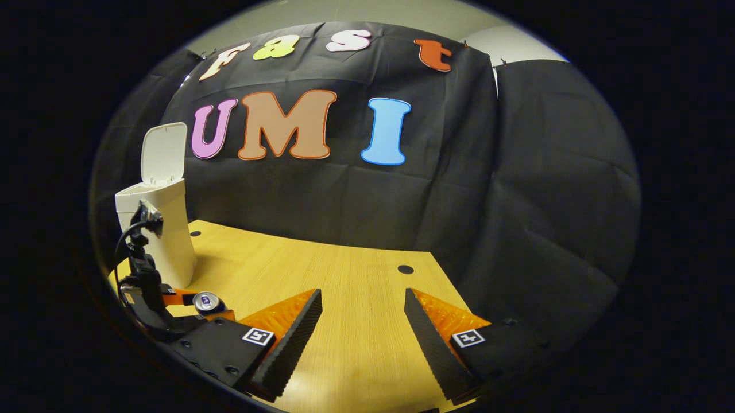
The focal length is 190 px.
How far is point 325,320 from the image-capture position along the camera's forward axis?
0.33 metres

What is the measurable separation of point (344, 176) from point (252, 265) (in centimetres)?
44.6

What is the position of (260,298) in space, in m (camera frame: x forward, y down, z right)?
(0.349, 0.189, -0.231)

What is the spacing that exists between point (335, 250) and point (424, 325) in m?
0.57

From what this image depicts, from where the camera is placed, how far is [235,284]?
369mm

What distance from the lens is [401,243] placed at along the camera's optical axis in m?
0.74

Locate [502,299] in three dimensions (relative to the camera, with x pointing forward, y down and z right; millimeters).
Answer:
(602, 378, 617)

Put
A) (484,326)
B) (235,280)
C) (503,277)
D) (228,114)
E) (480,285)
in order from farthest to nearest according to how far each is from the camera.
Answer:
1. (480,285)
2. (503,277)
3. (228,114)
4. (235,280)
5. (484,326)

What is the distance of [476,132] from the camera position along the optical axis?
0.58 meters

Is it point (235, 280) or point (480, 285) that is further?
point (480, 285)

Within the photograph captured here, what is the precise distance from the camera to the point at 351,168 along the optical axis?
629 mm

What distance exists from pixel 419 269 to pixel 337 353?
41.5 centimetres

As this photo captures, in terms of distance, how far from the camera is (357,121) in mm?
567

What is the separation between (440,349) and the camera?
0.07 meters

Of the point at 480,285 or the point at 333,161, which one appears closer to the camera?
the point at 333,161

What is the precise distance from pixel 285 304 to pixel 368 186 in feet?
1.93

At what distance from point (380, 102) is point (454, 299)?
2.462 ft

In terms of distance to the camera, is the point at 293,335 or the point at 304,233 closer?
the point at 293,335

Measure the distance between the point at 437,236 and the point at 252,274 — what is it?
26.96 inches

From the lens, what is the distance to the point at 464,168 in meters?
0.64

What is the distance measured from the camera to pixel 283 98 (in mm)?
505

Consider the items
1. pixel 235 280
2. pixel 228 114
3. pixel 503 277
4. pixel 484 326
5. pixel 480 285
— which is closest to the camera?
pixel 484 326

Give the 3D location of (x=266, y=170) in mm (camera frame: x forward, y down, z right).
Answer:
(608, -229, -357)
